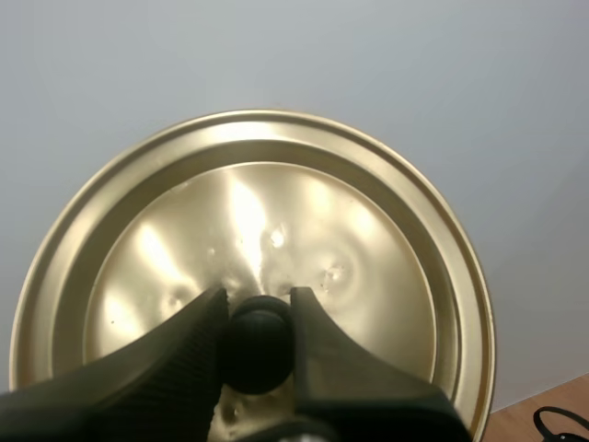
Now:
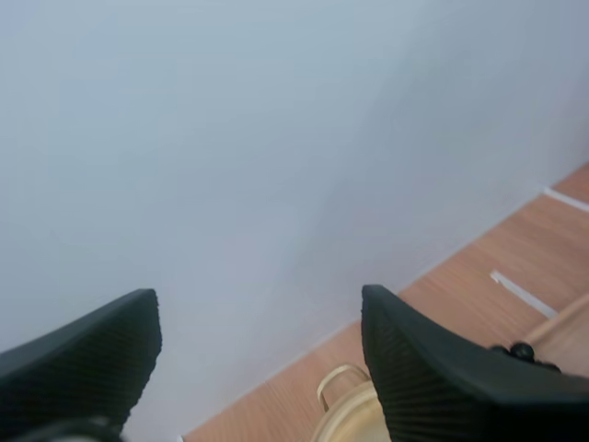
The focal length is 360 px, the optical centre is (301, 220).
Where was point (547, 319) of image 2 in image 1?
out of view
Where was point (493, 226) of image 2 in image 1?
out of view
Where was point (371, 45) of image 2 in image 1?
[504, 228]
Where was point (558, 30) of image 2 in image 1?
out of view
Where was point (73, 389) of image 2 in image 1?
on the gripper
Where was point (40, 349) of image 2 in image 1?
on the gripper
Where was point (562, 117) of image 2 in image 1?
out of view
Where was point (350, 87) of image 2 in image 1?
[484, 254]
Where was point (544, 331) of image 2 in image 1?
out of view
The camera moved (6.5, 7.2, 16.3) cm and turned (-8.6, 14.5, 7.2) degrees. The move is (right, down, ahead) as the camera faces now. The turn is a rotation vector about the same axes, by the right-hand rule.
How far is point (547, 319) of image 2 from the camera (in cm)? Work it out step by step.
In image 1: out of view, so can't triangulate
Estimated depth: about 39.5 cm
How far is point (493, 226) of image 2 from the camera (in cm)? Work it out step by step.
In image 1: out of view, so can't triangulate
Estimated depth: about 51.8 cm
